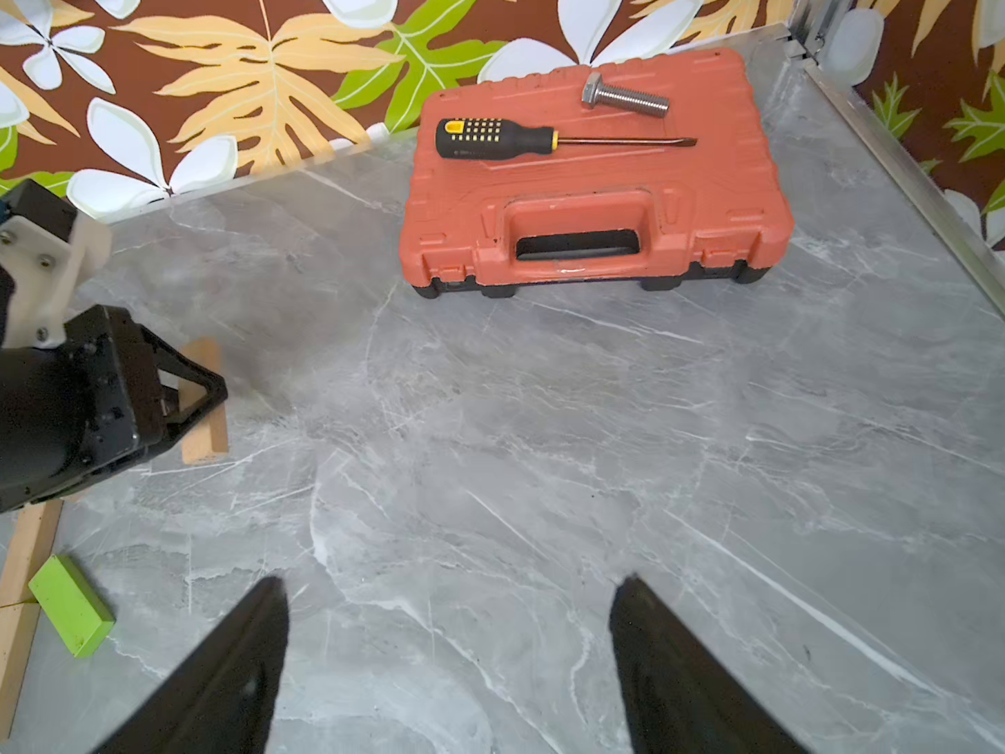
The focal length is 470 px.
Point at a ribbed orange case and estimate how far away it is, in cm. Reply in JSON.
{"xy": [588, 213], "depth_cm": 34.0}
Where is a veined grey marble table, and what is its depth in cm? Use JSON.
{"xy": [574, 462], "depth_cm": 31.1}
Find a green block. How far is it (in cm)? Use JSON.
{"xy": [70, 603], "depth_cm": 32.7}
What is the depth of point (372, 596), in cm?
29.9
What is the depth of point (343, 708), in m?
0.28
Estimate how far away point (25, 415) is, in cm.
18.7
